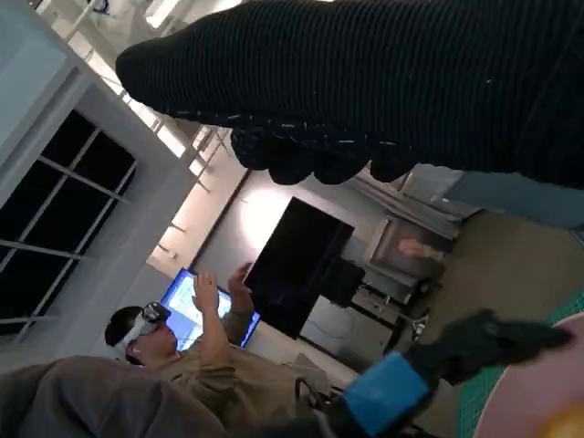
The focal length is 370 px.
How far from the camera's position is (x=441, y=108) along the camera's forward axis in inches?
2.67

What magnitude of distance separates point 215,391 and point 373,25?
888mm

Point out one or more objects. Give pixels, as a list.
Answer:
- headset (156, 313)

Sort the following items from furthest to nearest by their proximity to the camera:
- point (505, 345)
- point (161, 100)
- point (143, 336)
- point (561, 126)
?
point (143, 336)
point (505, 345)
point (161, 100)
point (561, 126)

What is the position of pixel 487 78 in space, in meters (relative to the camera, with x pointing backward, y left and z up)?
(-0.063, -0.034, 0.024)

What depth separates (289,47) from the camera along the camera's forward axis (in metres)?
0.07

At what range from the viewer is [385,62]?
0.07 metres

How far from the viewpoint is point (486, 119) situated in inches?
2.57

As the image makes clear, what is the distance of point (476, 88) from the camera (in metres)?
0.07

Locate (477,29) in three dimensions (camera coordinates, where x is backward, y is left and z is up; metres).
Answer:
(-0.064, -0.033, 0.033)

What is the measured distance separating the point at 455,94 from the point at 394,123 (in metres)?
0.01

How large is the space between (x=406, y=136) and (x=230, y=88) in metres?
0.04

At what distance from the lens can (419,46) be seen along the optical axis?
67 mm

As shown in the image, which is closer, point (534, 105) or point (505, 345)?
point (534, 105)

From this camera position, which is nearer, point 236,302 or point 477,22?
point 477,22

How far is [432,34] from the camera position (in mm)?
66

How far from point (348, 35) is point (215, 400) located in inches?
35.05

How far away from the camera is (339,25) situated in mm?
72
